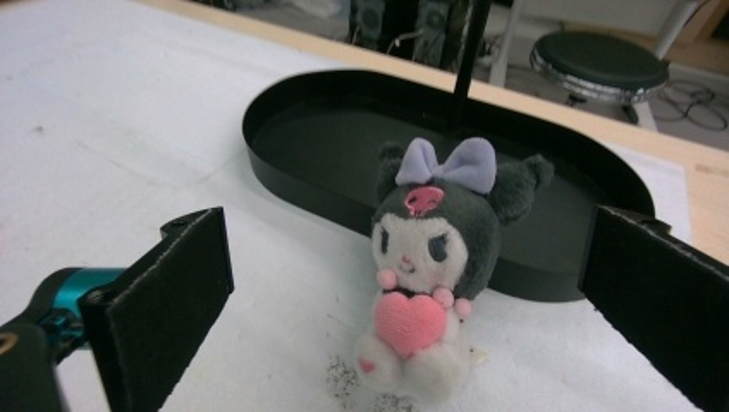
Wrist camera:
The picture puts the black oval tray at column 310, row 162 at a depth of twenty-nine centimetres.
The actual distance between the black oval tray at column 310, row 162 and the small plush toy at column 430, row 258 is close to sixteen centimetres.
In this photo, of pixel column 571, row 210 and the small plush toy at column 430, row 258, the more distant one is pixel column 571, row 210.
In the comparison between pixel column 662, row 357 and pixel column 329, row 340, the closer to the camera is pixel column 662, row 357.
